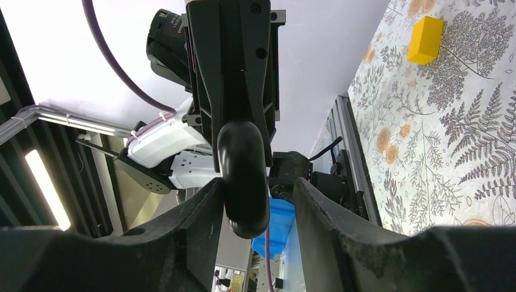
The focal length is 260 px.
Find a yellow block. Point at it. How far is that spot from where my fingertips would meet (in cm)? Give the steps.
Where the fingertips would meet: at (259, 181), depth ≈ 14.9 cm
Yellow block: at (427, 33), depth ≈ 32.3 cm
Forward = object depth − fingertip depth = 32.3 − 14.9 = 17.4 cm
Right of the fingertips ≈ 20.8 cm
Down from the fingertips ≈ -16.2 cm
Straight-line distance = √(forward² + right² + down²) = √(17.4² + 20.8² + (-16.2)²) = 31.6 cm
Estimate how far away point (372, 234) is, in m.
0.066
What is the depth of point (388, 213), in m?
0.349
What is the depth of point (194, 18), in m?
0.180
